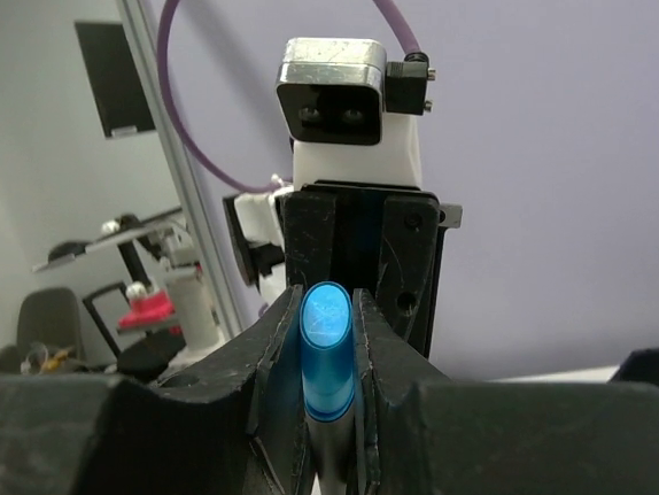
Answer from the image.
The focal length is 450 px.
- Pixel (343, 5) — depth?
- 637 mm.
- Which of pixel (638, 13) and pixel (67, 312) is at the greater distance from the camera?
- Pixel (67, 312).
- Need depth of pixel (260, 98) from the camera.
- 696 mm.
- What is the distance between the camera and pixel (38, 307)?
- 2524 mm.
